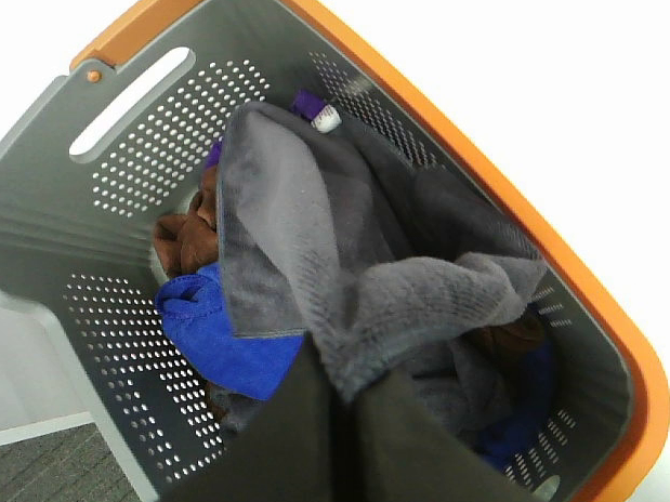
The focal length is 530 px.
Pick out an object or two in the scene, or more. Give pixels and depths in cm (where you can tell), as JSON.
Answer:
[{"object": "brown cloth", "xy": [191, 239], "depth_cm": 42.6}, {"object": "grey towel", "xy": [316, 218]}, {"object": "blue towel", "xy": [223, 337], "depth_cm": 40.6}]

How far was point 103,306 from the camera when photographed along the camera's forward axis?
408 millimetres

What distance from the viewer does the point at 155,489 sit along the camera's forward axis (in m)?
0.322

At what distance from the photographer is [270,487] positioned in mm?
64

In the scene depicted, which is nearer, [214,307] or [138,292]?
[214,307]

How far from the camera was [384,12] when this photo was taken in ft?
1.607

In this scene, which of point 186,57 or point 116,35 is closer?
point 116,35

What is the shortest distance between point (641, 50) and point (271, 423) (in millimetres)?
470

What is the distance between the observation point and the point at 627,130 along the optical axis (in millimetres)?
423

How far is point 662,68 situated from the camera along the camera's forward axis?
422 mm

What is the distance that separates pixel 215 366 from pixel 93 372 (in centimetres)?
8.9

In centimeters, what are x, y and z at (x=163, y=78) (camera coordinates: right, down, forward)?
(-11.7, -11.8, 36.1)

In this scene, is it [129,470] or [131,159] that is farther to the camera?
[131,159]

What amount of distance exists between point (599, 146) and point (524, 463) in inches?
9.81

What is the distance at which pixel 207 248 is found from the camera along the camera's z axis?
0.410m

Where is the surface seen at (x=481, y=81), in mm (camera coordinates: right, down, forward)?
(126, -147, 458)

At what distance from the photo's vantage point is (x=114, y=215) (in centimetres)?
44.6

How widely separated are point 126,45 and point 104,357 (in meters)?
0.205
